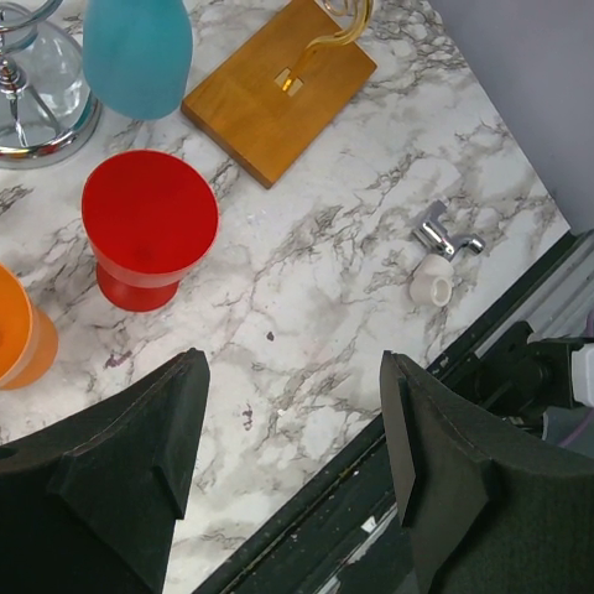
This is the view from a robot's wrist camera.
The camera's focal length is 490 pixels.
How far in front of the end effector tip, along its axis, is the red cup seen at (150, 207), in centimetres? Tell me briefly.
The red cup seen at (150, 207): 17.2 cm.
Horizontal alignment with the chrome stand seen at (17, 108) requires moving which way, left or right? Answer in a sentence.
It's left for the chrome stand seen at (17, 108).
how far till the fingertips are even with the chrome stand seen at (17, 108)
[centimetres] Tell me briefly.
31.9 cm forward.
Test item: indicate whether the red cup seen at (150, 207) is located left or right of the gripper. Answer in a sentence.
The answer is left.
